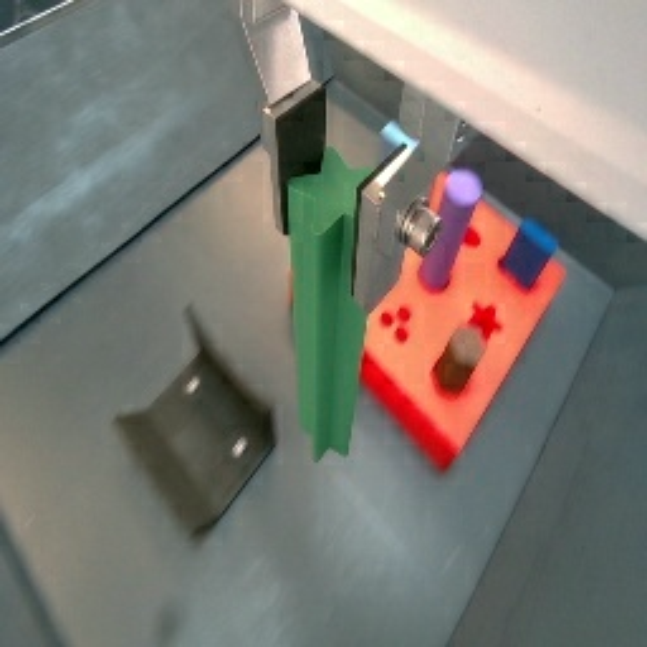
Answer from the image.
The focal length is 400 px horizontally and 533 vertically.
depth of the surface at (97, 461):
40.1cm
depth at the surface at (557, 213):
52.2cm
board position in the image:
(463, 357)
